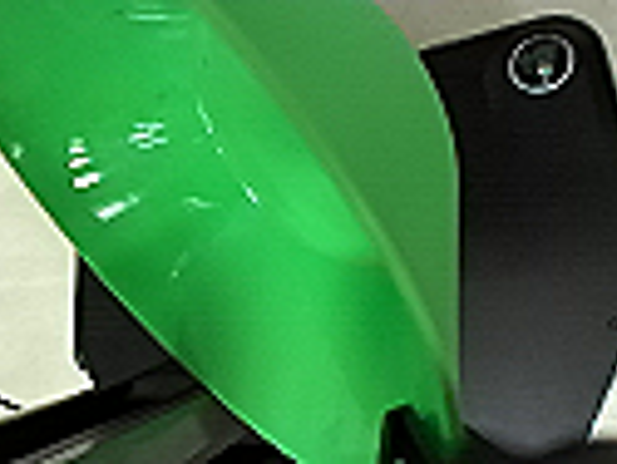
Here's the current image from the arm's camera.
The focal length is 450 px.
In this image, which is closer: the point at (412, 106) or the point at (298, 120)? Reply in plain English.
Between the point at (412, 106) and the point at (298, 120), the one more in the foreground is the point at (298, 120).
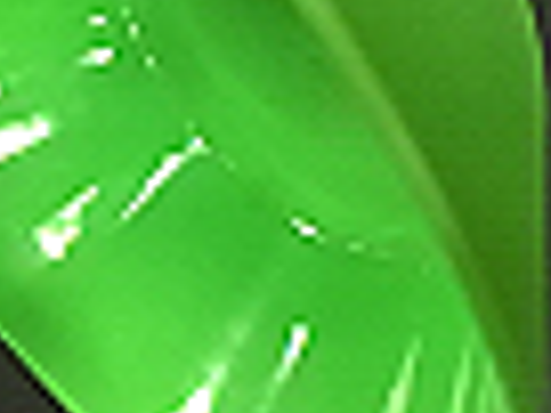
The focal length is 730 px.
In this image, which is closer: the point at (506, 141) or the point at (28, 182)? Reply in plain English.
Between the point at (506, 141) and the point at (28, 182), the one more in the foreground is the point at (506, 141).
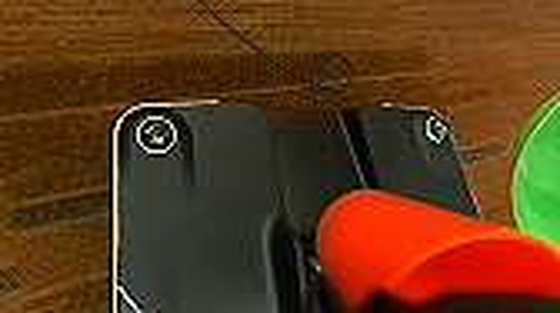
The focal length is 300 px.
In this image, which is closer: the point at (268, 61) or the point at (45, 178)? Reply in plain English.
Between the point at (268, 61) and the point at (45, 178), the one more in the foreground is the point at (45, 178).
